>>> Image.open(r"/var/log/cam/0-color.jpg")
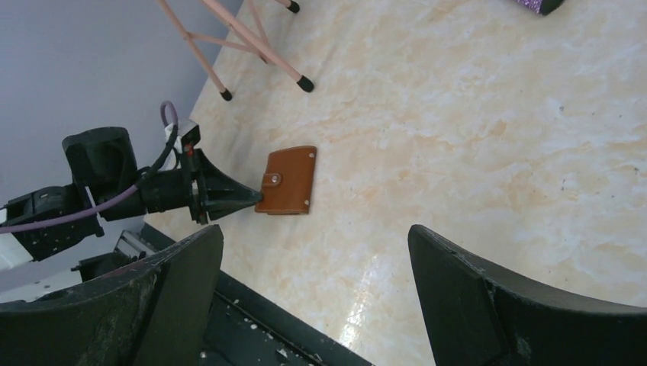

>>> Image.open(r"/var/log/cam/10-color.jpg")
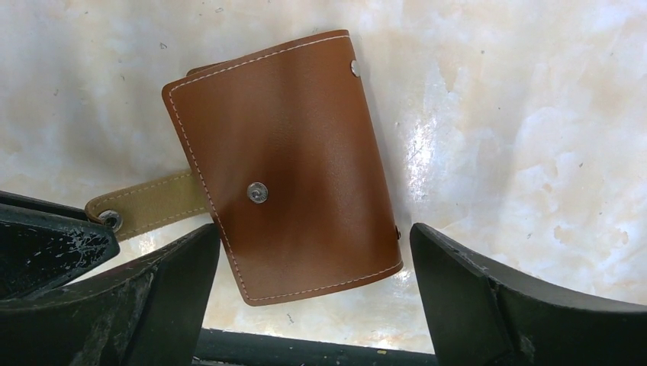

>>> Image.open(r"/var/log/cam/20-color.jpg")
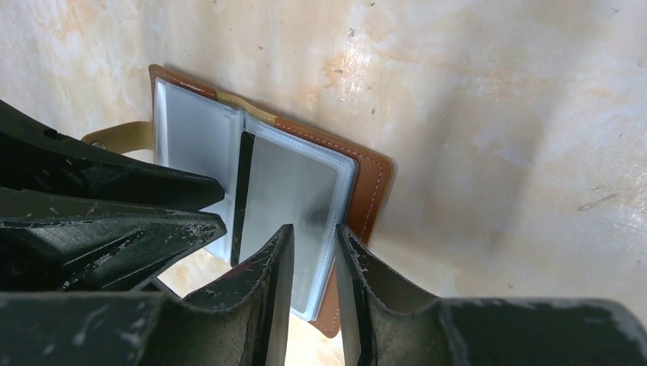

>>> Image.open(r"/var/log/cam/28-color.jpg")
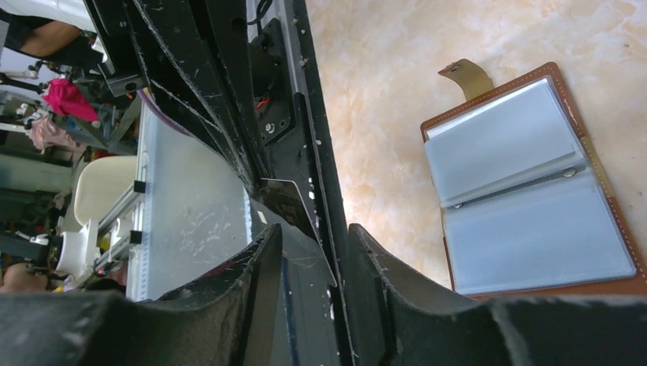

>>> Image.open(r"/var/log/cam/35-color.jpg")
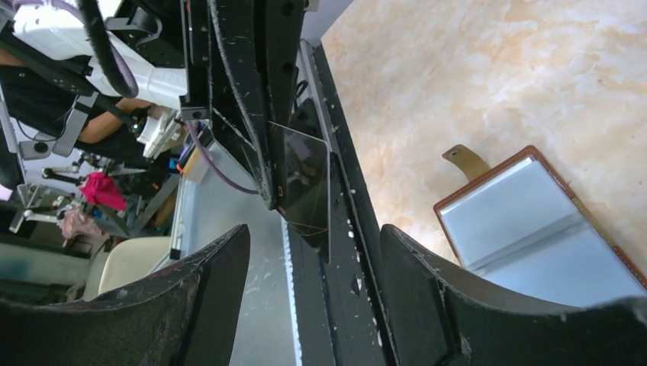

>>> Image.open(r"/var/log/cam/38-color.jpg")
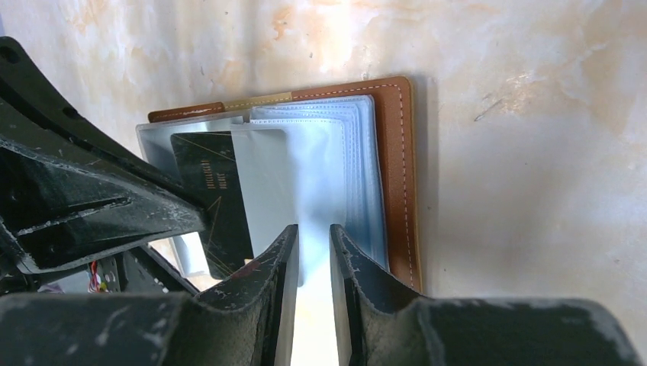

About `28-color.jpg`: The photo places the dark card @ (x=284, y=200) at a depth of 0.160 metres.
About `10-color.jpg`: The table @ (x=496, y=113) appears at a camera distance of 0.146 metres.
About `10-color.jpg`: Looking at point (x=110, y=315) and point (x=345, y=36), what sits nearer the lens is point (x=110, y=315).
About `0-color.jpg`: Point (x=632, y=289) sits 0.250 metres from the camera.
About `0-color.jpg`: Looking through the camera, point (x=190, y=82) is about 0.821 metres away.
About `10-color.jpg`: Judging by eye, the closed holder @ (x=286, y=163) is 0.132 metres from the camera.
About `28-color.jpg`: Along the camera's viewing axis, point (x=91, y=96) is 2.642 metres out.
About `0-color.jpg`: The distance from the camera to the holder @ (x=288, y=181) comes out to 0.481 metres.
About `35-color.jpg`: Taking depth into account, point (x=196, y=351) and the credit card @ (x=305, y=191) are 0.097 metres apart.
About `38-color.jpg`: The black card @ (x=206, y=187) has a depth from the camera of 0.160 metres.
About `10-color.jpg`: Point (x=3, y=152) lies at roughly 0.149 metres from the camera.
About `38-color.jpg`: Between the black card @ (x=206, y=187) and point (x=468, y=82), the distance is 0.122 metres.
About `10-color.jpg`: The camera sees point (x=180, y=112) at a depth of 0.130 metres.
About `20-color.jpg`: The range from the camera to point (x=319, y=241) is 0.157 metres.
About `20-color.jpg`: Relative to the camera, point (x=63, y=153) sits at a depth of 0.147 metres.
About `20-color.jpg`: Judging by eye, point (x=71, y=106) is 0.291 metres from the camera.
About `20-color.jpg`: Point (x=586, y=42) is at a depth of 0.088 metres.
